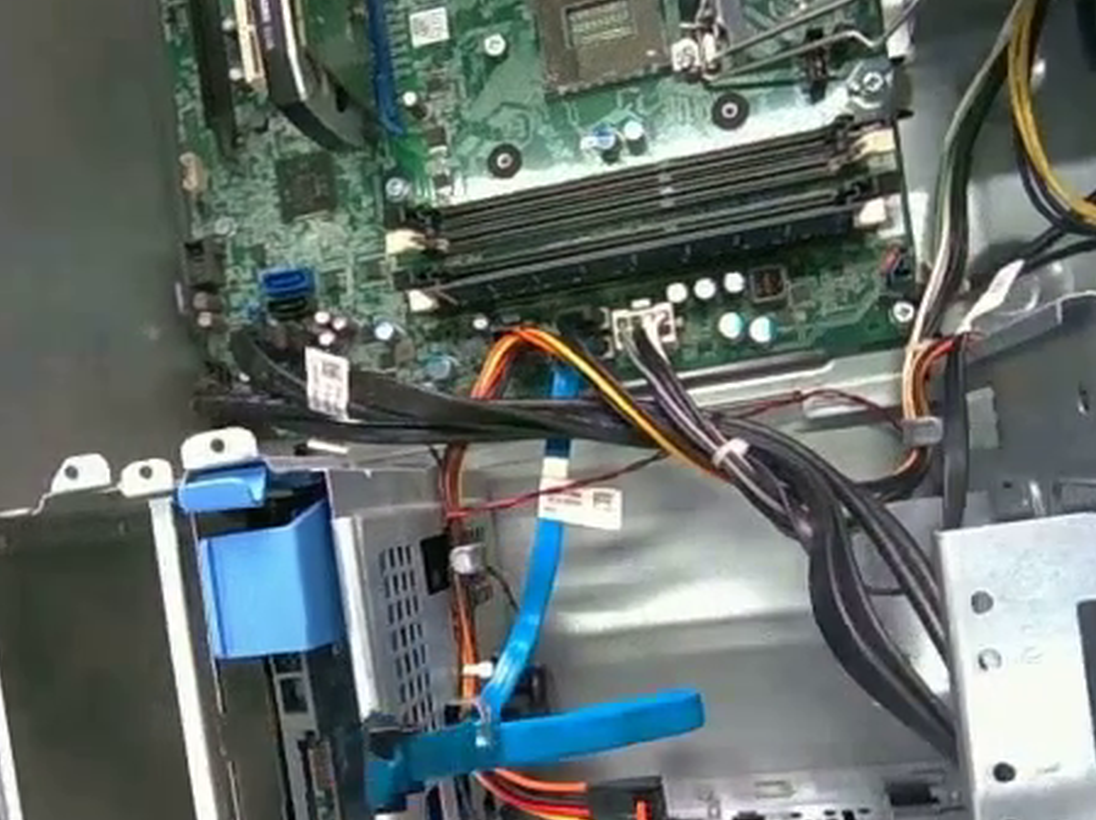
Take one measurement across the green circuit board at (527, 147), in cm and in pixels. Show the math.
True span ~ 22.5 cm
Opposite edges: (183, 175), (828, 123)
Span in the image = sqrt((828 - 183)**2 + (175 - 123)**2) = 647 px
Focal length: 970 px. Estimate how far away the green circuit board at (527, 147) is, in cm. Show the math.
Depth = focal length * true span / span in the image = 970 * 22.5 / 647 = 33.7 cm
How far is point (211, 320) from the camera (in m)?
0.348
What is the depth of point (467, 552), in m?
0.274
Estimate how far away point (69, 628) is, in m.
0.257
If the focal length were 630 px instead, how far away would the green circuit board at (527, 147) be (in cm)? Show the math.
Depth = focal length * true span / span in the image = 630 * 22.5 / 647 = 21.9 cm
